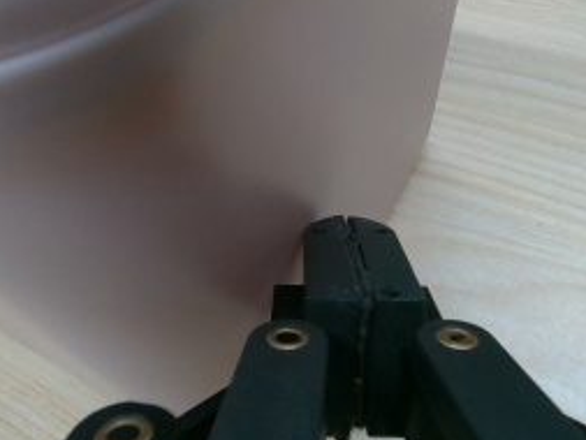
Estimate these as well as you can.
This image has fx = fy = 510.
Question: What's the distance to the surface at column 387, row 422 from the camera position? Report lengths in cm.
Answer: 8.0

Question: Work out how far the surface at column 536, row 49 is from the camera's viewpoint. Report lengths in cm.
Answer: 23.7

Question: How far does the surface at column 181, row 429 lie from the point of view of this shot? Report lengths in cm.
Answer: 6.3

Question: So how far away from us is the surface at column 42, row 399 in this picture? Report lengths in cm.
Answer: 14.9

Question: If I'm looking through this camera, how far away is the surface at column 573, row 42? Report lengths in cm.
Answer: 23.8

Question: Give me the depth of the surface at column 374, row 350. Report lengths in cm.
Answer: 7.8

Question: Looking at this photo, what's the depth of the surface at column 392, row 357? Report lengths in cm.
Answer: 7.8

